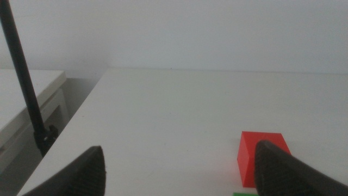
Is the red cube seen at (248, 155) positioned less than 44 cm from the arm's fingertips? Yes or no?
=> yes
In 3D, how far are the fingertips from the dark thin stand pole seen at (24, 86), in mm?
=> 434
